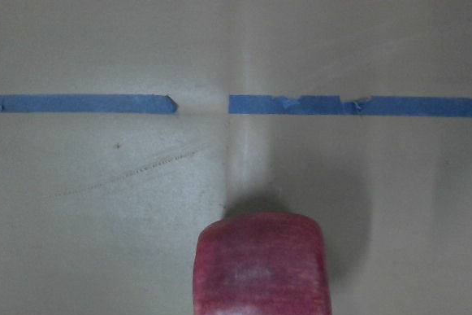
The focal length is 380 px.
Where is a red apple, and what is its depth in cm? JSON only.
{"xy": [262, 300], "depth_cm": 16.3}
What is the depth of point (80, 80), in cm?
20.9
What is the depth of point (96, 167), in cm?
22.4
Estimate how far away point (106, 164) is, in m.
0.22
